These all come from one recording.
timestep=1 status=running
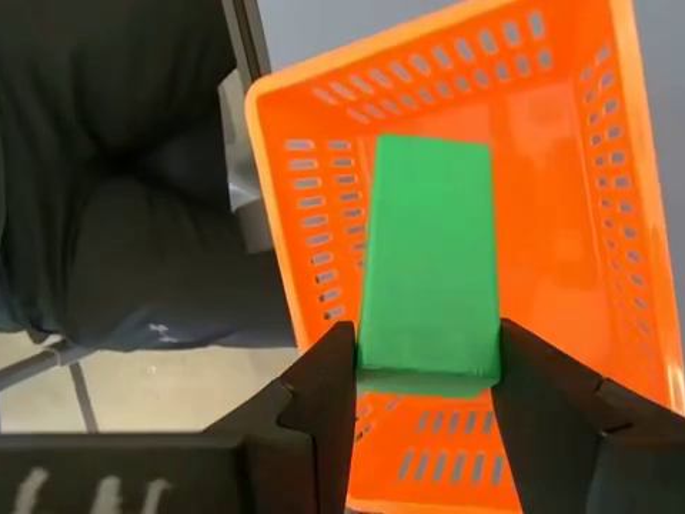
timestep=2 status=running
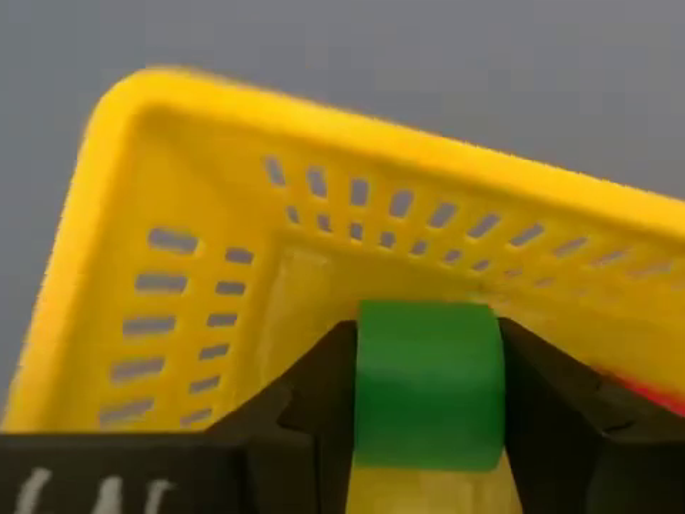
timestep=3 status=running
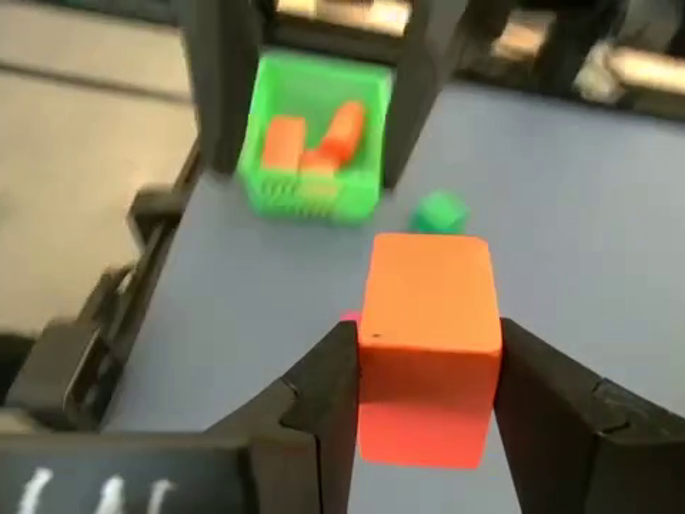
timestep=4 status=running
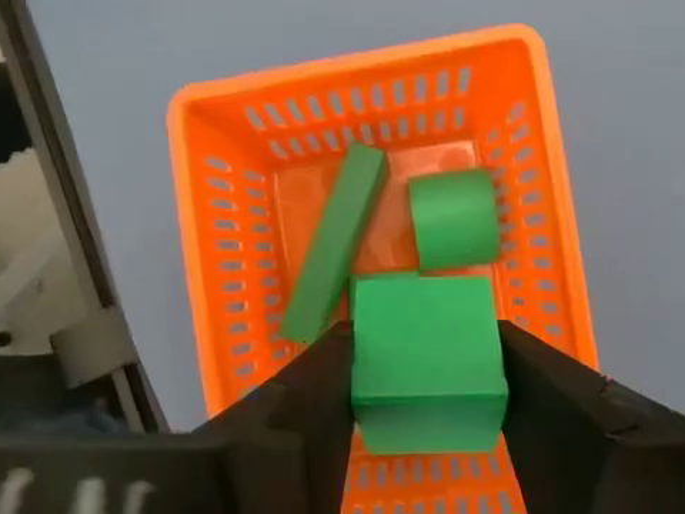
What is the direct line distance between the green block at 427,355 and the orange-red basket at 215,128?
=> 10.9 centimetres
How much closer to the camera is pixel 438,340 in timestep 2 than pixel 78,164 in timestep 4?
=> 11.6 centimetres
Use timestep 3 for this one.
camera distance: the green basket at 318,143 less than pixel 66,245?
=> yes
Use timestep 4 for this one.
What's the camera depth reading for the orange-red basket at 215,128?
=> 15.6 centimetres
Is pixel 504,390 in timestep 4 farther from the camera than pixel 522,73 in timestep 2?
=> no
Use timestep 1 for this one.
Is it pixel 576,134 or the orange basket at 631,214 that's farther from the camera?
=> pixel 576,134
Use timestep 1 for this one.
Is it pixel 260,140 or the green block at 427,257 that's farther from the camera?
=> pixel 260,140
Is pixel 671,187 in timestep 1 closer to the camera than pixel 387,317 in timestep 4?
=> no
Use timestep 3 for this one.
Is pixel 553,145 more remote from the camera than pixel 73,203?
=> no
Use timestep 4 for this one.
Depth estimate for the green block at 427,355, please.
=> 8.7 centimetres
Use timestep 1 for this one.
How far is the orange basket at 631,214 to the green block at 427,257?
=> 6.2 centimetres
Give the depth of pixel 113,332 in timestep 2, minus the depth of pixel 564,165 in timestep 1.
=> -7.0 centimetres
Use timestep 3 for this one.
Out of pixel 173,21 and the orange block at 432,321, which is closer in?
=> the orange block at 432,321
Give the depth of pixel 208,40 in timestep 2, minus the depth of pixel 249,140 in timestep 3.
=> -23.9 centimetres
